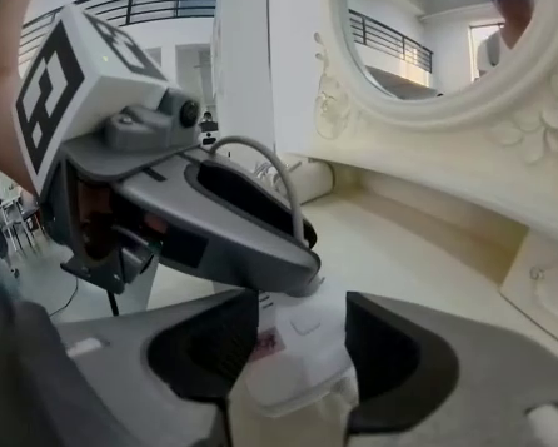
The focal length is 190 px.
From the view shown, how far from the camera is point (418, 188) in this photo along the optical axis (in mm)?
273

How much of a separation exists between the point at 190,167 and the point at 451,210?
1.124 ft

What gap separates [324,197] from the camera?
37.2cm

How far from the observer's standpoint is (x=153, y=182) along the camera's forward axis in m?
0.091

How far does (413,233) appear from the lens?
8.91 inches

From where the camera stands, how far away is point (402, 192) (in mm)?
309

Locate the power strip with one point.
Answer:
(293, 371)

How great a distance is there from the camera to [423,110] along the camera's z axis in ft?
0.678

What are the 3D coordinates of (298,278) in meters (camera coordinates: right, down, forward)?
(0.011, 0.033, 0.111)

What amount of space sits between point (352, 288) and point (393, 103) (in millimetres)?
316

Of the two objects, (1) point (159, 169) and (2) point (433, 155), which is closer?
(1) point (159, 169)

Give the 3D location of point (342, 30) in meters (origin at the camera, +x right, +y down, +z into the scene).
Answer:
(0.139, -0.463, 0.299)

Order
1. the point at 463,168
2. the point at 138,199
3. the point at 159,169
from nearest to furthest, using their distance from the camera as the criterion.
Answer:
the point at 138,199
the point at 159,169
the point at 463,168

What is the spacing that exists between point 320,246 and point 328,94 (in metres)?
0.417

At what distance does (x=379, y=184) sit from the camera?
0.355 m

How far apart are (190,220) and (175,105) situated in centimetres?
8.5

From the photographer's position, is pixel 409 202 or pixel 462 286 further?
pixel 409 202

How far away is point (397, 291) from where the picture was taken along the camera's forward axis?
15.3cm
